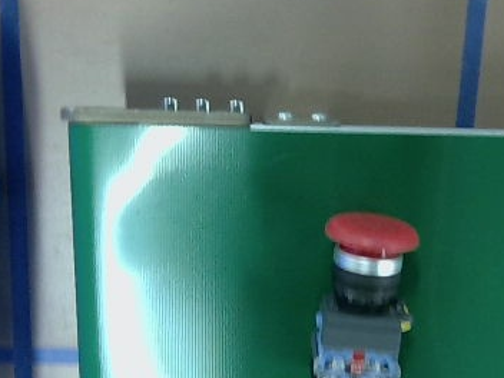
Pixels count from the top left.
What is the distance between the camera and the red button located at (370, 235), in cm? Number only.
28.5
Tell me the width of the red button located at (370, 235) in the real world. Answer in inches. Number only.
0.8
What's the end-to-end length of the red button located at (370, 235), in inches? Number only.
1.6
